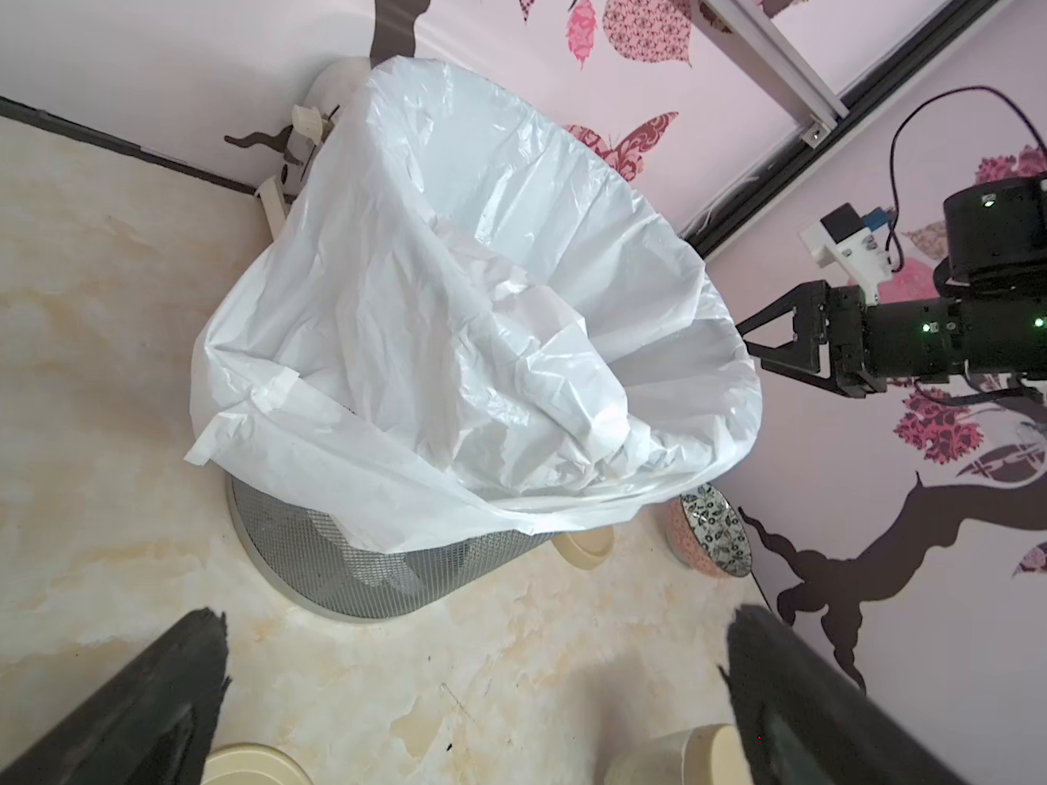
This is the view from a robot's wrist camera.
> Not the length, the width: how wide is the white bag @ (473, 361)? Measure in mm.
207 mm
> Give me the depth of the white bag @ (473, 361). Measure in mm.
186 mm
